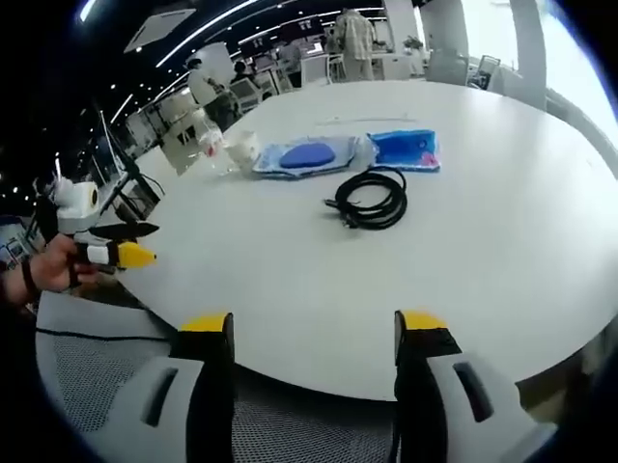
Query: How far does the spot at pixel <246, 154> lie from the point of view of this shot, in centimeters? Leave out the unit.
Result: 37.6
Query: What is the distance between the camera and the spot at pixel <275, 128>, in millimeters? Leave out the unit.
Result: 576
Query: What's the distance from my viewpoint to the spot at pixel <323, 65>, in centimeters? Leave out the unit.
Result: 177.3
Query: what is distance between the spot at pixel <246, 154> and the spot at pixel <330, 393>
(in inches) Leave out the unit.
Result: 16.1
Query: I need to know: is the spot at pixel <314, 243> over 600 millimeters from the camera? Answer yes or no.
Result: no
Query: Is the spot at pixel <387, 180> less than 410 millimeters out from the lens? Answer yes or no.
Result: yes
